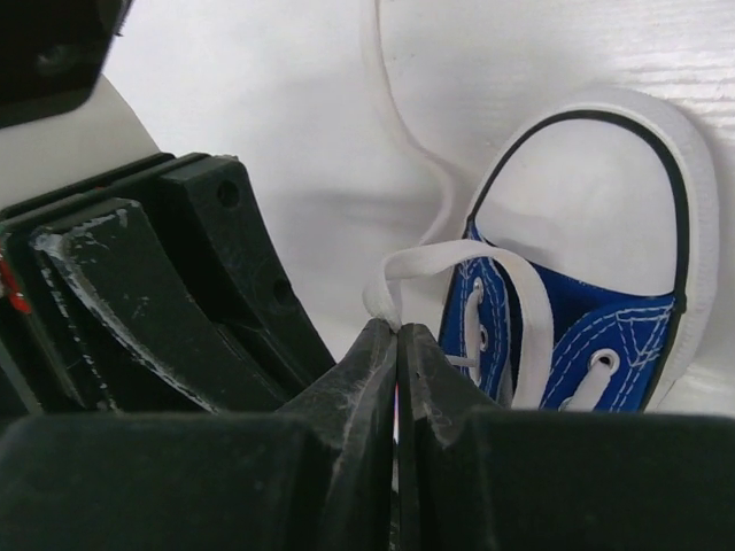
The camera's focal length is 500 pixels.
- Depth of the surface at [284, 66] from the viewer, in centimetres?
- 28.3 centimetres.
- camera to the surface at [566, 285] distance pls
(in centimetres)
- 14.5 centimetres.
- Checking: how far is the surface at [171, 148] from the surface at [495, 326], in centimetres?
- 31.6 centimetres.
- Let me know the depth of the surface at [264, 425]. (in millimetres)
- 38 millimetres.
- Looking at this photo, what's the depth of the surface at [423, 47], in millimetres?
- 216 millimetres.
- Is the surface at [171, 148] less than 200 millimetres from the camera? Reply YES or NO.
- NO.
